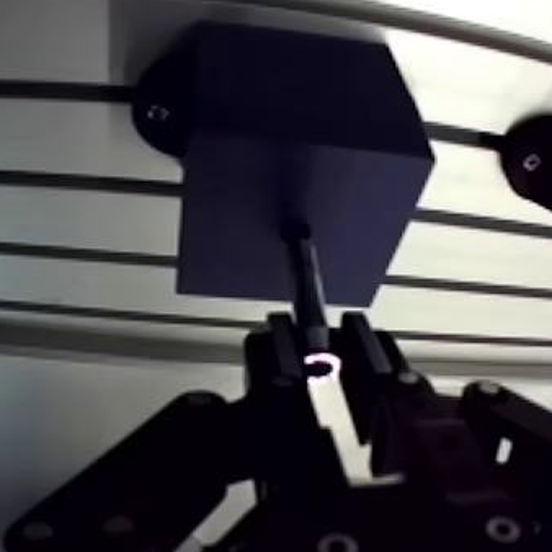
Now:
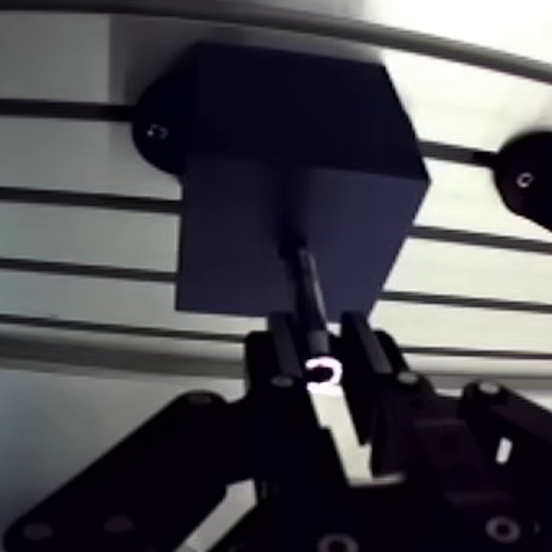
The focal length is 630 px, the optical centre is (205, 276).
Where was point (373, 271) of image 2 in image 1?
[375, 258]
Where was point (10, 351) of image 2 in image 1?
[11, 338]
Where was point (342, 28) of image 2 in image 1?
[347, 8]
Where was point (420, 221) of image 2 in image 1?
[424, 204]
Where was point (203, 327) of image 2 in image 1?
[206, 312]
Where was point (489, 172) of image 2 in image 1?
[495, 155]
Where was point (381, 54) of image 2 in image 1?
[385, 35]
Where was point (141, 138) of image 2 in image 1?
[141, 119]
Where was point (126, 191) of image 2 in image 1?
[128, 174]
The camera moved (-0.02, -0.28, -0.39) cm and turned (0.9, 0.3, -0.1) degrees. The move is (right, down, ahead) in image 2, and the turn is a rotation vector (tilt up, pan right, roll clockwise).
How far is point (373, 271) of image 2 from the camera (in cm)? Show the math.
In image 1: (375, 258)
Lens distortion: too large to triangulate
Depth by eye ~ 21.1 cm
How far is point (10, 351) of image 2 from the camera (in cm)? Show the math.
In image 1: (11, 338)
Lens distortion: too large to triangulate
Depth by eye ~ 37.4 cm
